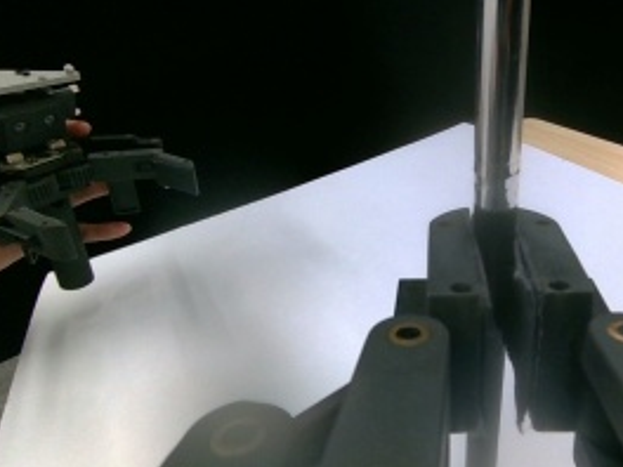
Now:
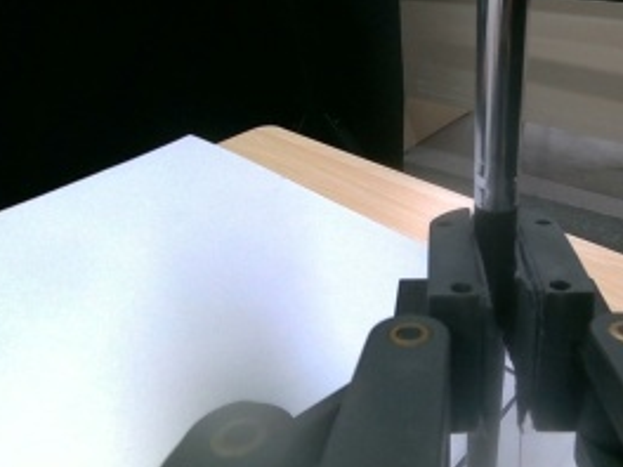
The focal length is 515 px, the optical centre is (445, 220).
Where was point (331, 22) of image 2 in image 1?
[567, 30]
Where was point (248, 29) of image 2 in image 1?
hidden
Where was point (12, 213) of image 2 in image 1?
[335, 178]
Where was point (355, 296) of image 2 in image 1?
out of view
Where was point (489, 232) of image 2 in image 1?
on the gripper
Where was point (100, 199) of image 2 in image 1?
[400, 171]
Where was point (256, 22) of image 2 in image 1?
hidden
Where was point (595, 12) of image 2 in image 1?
out of view
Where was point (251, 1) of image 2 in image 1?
hidden
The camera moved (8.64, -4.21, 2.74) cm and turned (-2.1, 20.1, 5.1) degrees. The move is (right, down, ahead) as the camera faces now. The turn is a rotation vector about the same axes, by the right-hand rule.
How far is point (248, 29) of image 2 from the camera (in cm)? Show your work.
In image 1: hidden, so can't triangulate
Depth by eye ≈ 115.1 cm
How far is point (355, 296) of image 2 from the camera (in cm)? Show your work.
In image 1: out of view, so can't triangulate
Depth by eye ≈ 36.1 cm
